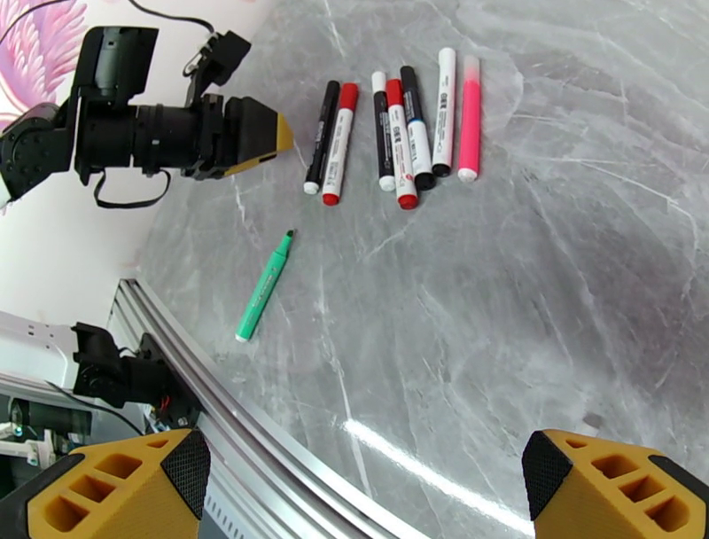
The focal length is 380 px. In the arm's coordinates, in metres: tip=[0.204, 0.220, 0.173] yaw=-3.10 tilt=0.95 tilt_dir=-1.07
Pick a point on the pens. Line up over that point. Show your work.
Pens: at (399, 133)
Where the gripper would land: (502, 415)
Error right in the picture ≈ -0.056 m
Error up in the picture ≈ 0.234 m
Picture right, in the arm's axes = (cos(yaw), sin(yaw)) = (cos(-3.10), sin(-3.10)) = (-0.999, -0.042)
Picture up, in the arm's axes = (-sin(yaw), cos(yaw)) = (0.042, -0.999)
Move = error right × picture right + error up × picture up = -0.056 × (-0.999, -0.042) + 0.234 × (0.042, -0.999) = (0.066, -0.231) m
New position = tip + move = (0.204, 0.220) + (0.066, -0.231) = (0.270, -0.011) m
Length of the move = √(0.066² + (-0.231)²) = 0.240 m
Lined up already (within 0.02 m)? 0.240 ≥ 0.02, so no
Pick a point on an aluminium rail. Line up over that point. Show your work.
Aluminium rail: at (266, 443)
Where the gripper would land: (502, 415)
Error right in the picture ≈ -0.221 m
Error up in the picture ≈ -0.031 m
Picture right, in the arm's axes = (cos(yaw), sin(yaw)) = (cos(-3.10), sin(-3.10)) = (-0.999, -0.042)
Picture up, in the arm's axes = (-sin(yaw), cos(yaw)) = (0.042, -0.999)
Move = error right × picture right + error up × picture up = -0.221 × (-0.999, -0.042) + (-0.031) × (0.042, -0.999) = (0.219, 0.040) m
New position = tip + move = (0.204, 0.220) + (0.219, 0.040) = (0.423, 0.260) m
Length of the move = √(0.219² + 0.040²) = 0.223 m
Lined up already (within 0.02 m)? 0.223 ≥ 0.02, so no
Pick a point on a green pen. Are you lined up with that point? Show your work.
Green pen: at (264, 288)
Where the gripper would land: (502, 415)
Error right in the picture ≈ -0.215 m
Error up in the picture ≈ 0.122 m
Picture right, in the arm's axes = (cos(yaw), sin(yaw)) = (cos(-3.10), sin(-3.10)) = (-0.999, -0.042)
Picture up, in the arm's axes = (-sin(yaw), cos(yaw)) = (0.042, -0.999)
Move = error right × picture right + error up × picture up = -0.215 × (-0.999, -0.042) + 0.122 × (0.042, -0.999) = (0.220, -0.113) m
New position = tip + move = (0.204, 0.220) + (0.220, -0.113) = (0.424, 0.107) m
Length of the move = √(0.220² + (-0.113)²) = 0.247 m
Lined up (within 0.02 m)? 0.247 ≥ 0.02, so no
